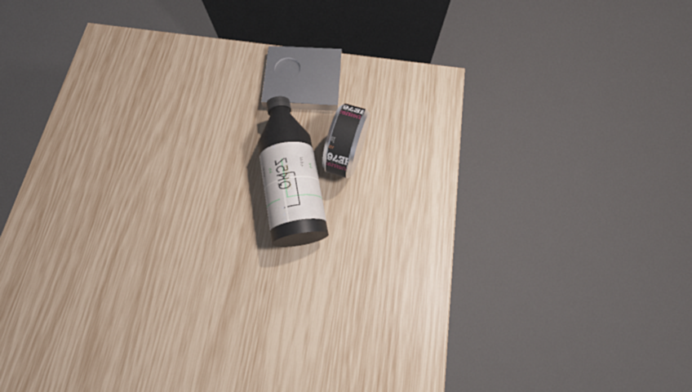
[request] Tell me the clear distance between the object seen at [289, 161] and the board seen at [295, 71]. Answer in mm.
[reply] 10
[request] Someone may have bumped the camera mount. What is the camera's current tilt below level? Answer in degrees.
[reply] 72
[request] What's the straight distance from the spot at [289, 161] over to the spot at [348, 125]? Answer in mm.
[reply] 77
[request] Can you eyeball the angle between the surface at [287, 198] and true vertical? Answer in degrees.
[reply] 82
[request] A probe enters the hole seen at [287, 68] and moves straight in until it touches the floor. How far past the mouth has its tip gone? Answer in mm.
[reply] 3
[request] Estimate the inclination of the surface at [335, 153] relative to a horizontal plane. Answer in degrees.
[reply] 47
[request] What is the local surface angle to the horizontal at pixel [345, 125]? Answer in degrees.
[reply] 2
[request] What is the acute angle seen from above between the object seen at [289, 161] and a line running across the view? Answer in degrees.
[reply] 79
